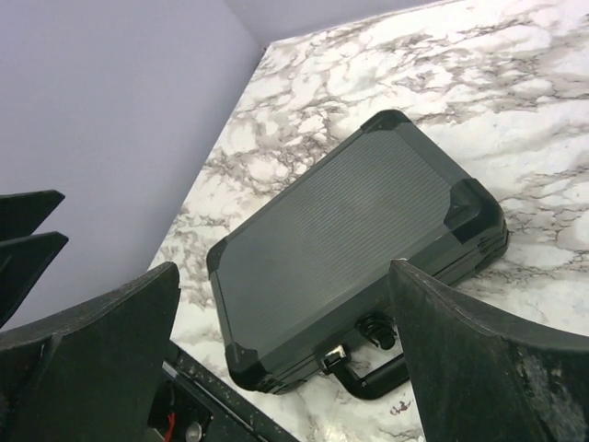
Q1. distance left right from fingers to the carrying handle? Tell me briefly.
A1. From here, 0.106 m right.

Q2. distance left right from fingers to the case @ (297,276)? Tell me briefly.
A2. From here, 0.007 m right.

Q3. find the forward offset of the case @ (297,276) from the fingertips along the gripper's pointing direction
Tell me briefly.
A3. Around 0.136 m to go.

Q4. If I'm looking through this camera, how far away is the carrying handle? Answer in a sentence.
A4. The camera is 0.381 m from the carrying handle.

